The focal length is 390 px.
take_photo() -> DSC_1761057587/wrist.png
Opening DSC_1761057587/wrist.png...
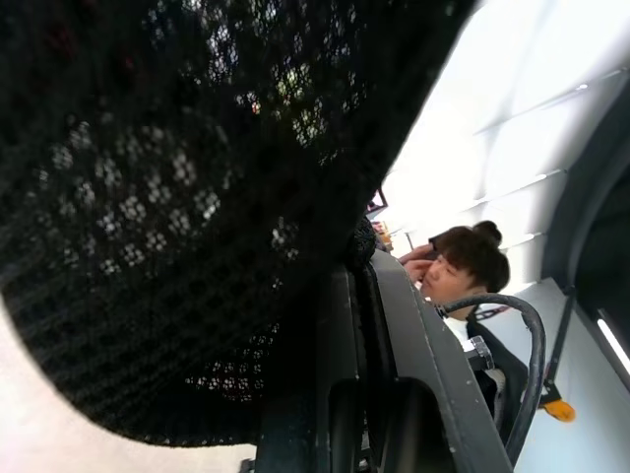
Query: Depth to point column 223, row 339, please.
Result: Maybe 0.079 m.
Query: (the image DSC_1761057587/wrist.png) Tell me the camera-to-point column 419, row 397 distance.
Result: I'd say 0.058 m.
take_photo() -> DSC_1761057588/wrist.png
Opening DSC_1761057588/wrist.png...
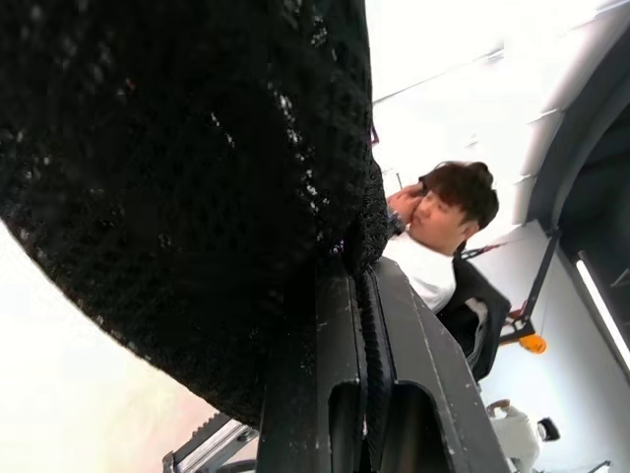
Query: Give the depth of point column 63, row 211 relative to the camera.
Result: 0.077 m, roughly.
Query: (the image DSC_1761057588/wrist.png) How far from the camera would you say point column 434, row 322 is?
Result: 0.069 m from the camera.
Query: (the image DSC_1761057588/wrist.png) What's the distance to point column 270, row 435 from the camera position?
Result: I'd say 0.054 m.
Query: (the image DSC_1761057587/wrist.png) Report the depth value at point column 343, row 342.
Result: It's 0.062 m away.
